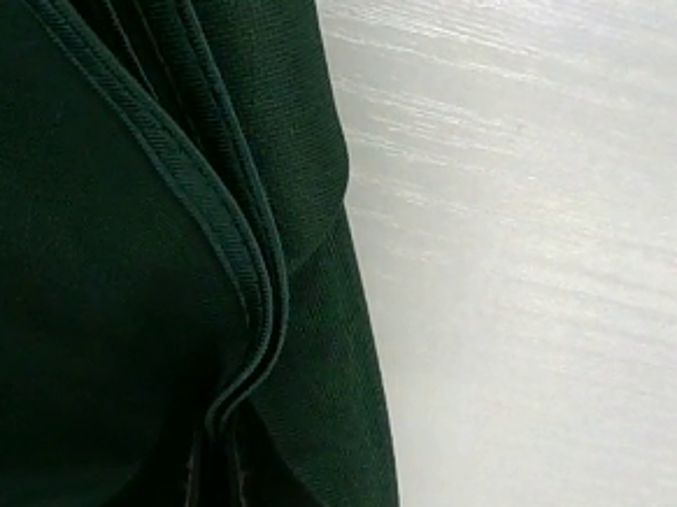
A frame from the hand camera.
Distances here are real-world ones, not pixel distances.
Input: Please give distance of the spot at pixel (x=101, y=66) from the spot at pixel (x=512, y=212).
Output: 6.4 centimetres
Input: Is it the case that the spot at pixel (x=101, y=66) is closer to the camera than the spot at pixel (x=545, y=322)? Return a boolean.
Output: true
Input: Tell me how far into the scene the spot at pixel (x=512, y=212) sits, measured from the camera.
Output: 14.2 centimetres
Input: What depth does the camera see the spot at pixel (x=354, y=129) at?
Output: 13.3 centimetres
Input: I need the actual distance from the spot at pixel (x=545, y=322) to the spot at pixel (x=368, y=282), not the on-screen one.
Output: 3.0 centimetres
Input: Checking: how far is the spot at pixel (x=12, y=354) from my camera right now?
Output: 13.3 centimetres
